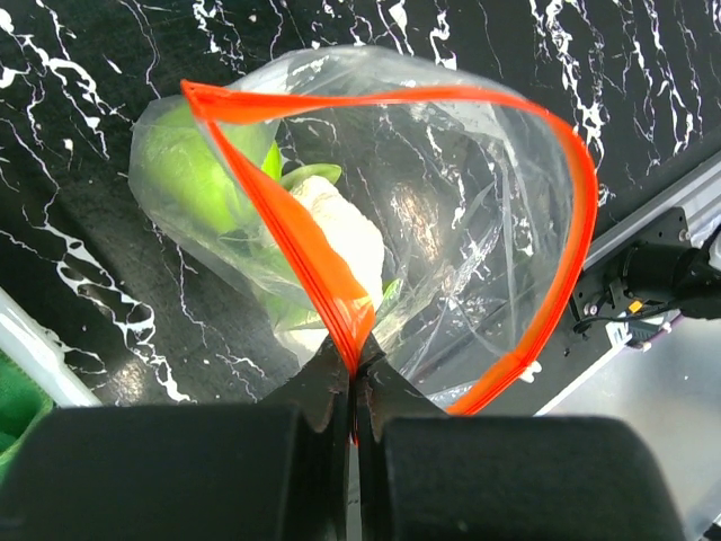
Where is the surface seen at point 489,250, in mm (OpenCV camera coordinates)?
(128, -24, 440)

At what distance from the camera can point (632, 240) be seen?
496 millimetres

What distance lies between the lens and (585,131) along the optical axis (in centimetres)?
46.1

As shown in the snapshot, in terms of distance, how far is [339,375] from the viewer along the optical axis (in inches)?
3.77

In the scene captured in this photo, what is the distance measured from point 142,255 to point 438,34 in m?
0.304

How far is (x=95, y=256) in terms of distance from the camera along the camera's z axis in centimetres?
29.8

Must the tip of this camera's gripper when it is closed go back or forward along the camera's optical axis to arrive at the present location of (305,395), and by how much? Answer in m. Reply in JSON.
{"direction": "back", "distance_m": 0.065}

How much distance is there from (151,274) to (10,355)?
12.1 centimetres

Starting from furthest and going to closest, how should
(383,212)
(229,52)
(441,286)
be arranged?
(441,286)
(383,212)
(229,52)

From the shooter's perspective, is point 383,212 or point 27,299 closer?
point 27,299

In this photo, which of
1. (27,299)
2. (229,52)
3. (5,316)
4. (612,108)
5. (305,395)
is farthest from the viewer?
(612,108)

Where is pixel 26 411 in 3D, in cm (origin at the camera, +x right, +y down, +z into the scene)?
(-16.9, 6.9, 21.8)

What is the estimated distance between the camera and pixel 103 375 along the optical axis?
1.013 feet

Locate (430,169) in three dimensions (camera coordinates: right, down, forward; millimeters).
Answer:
(62, -94, 395)

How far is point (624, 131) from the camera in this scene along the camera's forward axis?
484mm

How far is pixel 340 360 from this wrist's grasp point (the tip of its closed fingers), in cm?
4.4

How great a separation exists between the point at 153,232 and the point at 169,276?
0.109ft

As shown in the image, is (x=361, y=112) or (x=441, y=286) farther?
(x=441, y=286)

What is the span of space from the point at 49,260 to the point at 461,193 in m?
0.333

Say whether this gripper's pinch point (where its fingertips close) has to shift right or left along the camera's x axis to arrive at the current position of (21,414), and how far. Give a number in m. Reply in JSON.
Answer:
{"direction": "left", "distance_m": 0.169}

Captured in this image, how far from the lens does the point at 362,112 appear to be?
363 mm

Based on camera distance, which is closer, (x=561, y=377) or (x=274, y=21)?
(x=274, y=21)

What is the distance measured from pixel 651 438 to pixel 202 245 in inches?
23.99

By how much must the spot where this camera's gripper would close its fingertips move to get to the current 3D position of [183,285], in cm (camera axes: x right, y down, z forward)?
(-13.0, -1.1, 17.4)

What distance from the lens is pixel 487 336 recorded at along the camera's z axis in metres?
0.453

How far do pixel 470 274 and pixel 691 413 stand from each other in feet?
1.407

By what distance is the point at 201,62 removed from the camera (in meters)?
0.309
